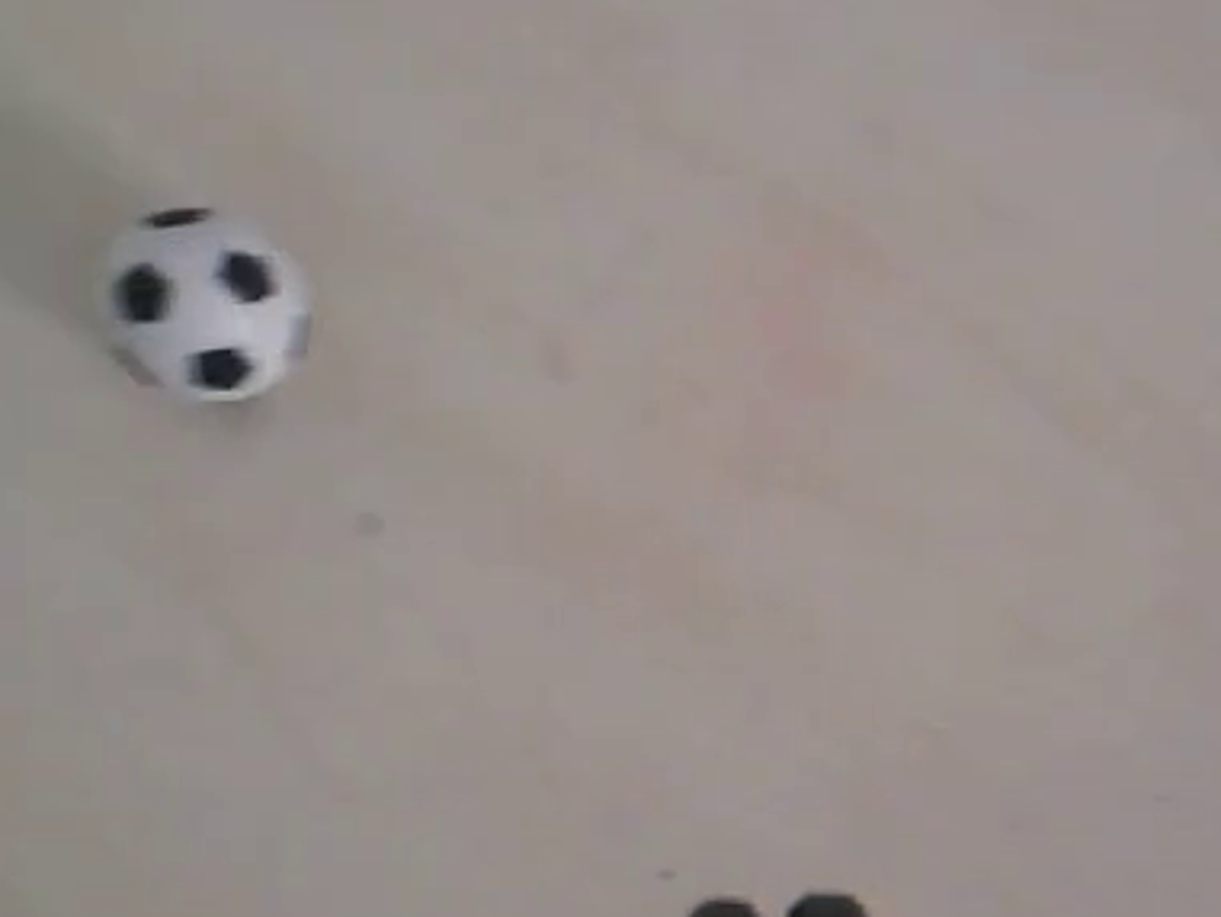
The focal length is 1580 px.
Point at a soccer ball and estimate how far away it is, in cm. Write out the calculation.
Position in the image: (206, 302)
Edges: (206, 210), (206, 402)
Size in pixels = 402 − 210 = 192 px
True size ≈ 3.4 cm
Depth = focal length × true size ÷ size in pixels = 1580 × 3.4 ÷ 192 = 28.0 cm
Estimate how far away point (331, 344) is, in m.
0.32
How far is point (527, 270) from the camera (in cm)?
32.9
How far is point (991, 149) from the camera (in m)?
0.36
